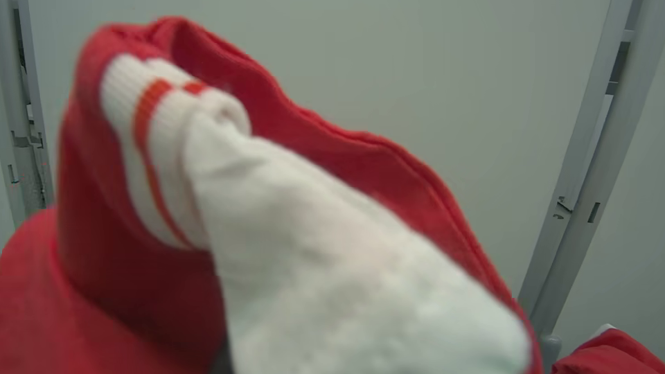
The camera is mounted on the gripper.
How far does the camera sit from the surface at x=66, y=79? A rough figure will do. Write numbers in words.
Five hundred sixty-six millimetres.
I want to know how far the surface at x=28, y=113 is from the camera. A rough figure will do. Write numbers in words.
Five hundred ninety-one millimetres.
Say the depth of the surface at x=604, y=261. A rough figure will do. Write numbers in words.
Six hundred eight millimetres.
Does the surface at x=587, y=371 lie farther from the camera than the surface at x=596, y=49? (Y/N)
N.
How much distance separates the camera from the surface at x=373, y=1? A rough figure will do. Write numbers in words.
Five hundred twenty-two millimetres.
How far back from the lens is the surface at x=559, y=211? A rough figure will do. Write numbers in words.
Five hundred ninety-nine millimetres.
